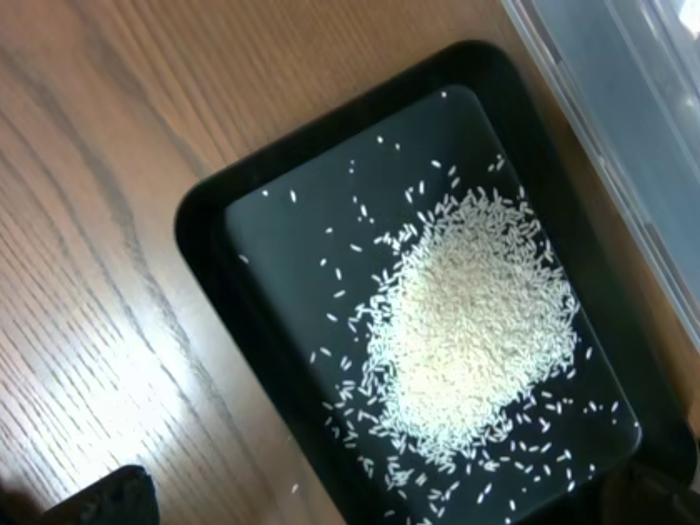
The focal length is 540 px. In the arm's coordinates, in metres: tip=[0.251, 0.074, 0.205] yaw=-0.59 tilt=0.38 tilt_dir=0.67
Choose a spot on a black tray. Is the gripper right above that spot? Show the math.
Black tray: pixel (452, 110)
Going straight down, the gripper lands at: (329, 322)
Error right in the picture ≈ 0.067 m
Error up in the picture ≈ 0.119 m
Picture right, in the arm's axes = (cos(yaw), sin(yaw)) = (cos(-0.59), sin(-0.59)) = (0.831, -0.556)
Picture up, in the arm's axes = (-sin(yaw), cos(yaw)) = (0.556, 0.831)
Move = error right × picture right + error up × picture up = 0.067 × (0.831, -0.556) + 0.119 × (0.556, 0.831) = (0.122, 0.062) m
Target = tip + move = (0.251, 0.074) + (0.122, 0.062) = (0.373, 0.136) m
Distance to move = √(0.122² + 0.062²) = 0.137 m
Lined up (within 0.02 m)? 0.137 ≥ 0.02, so no
